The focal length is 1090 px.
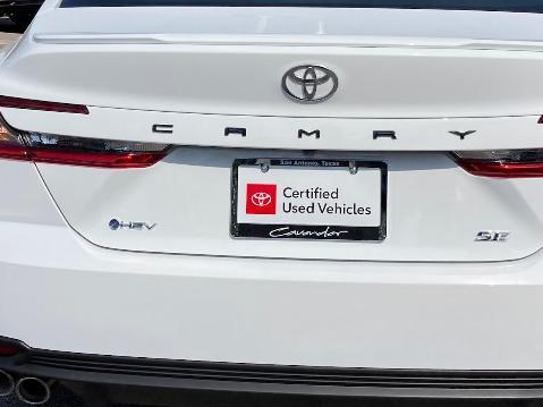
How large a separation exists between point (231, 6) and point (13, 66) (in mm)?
646

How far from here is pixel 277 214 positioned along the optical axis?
8.70 feet

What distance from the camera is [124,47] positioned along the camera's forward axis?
265cm

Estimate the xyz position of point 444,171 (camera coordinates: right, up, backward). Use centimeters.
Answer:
(42, 8, -262)

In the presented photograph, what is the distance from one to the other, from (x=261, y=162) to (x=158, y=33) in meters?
0.43

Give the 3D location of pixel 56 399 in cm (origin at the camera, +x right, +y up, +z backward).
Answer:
(-73, -66, -372)

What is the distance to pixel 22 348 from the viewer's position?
9.23 ft

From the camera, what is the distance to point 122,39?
270cm

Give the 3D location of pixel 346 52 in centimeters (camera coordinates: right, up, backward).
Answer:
(18, 36, -257)

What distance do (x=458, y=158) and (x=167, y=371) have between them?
0.90 meters

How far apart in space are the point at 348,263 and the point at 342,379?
0.95 ft

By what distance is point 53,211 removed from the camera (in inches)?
108

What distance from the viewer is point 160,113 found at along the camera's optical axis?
2.61 m

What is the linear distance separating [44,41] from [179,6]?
44 cm

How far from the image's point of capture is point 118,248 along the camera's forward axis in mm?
2721

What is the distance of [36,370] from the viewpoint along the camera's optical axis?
2.82 m

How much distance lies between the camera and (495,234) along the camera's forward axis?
8.70 feet

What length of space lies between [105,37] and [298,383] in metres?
0.99
